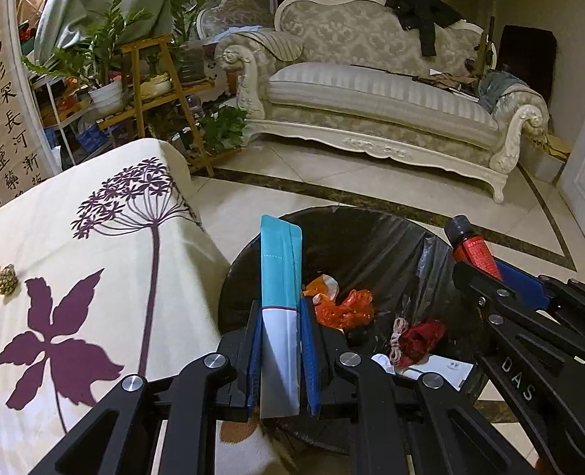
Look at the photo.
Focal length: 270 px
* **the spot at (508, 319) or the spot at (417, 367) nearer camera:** The spot at (508, 319)
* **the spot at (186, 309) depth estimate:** 6 inches
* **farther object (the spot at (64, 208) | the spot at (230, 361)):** The spot at (64, 208)
